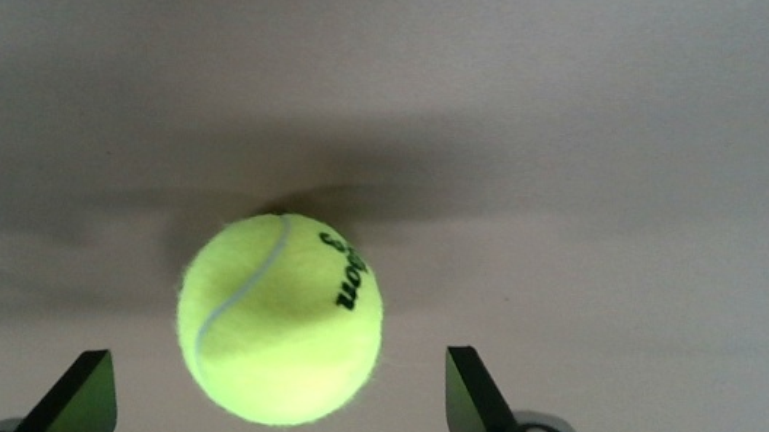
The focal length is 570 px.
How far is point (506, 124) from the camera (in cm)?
18.4
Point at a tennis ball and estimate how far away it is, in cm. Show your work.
Pixel: (280, 304)
Endpoints: (280, 216), (280, 425)
Apparent span = 425 - 216 = 209 px
Actual span ≈ 6.5 cm
Depth = focal length · actual span / apparent span = 570 · 6.5 / 209 = 17.7 cm
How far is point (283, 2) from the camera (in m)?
0.16
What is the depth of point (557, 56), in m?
0.17
